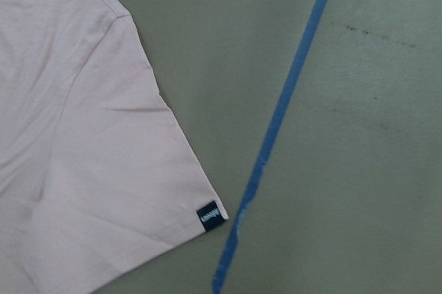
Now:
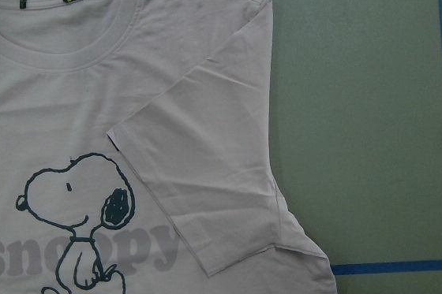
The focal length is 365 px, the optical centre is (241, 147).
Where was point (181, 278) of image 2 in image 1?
out of view
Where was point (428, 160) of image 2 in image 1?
[205, 234]
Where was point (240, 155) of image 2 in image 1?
[35, 150]
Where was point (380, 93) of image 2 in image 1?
[191, 147]
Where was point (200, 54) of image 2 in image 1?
[48, 41]
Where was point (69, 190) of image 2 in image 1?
out of view
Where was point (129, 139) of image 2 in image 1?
out of view
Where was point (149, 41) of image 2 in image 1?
[13, 12]
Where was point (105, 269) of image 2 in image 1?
out of view
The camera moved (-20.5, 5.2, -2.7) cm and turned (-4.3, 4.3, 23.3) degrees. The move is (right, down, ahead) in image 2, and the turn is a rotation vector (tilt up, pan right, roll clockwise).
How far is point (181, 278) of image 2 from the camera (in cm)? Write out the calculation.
In image 1: out of view, so can't triangulate
Depth by eye ≈ 35.6 cm
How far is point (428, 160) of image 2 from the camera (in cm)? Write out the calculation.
In image 1: (205, 234)
Lens distortion: small
Corrected for the turn = (205, 234) rotated by (4.3, -4.3, -23.3) degrees = (210, 219)
Shift in x = 210 - 428 = -218 px
Pixels from centre = 210 - 241 = -31 px
Depth = (focal length × move right - pixels from centre × move ahead) / shift = (365 × (-20.5) - (-31) × (-2.7)) / (-218) = (-7482.5 - 83.7) / (-218) = -7566.2 / (-218) = 34.7 cm
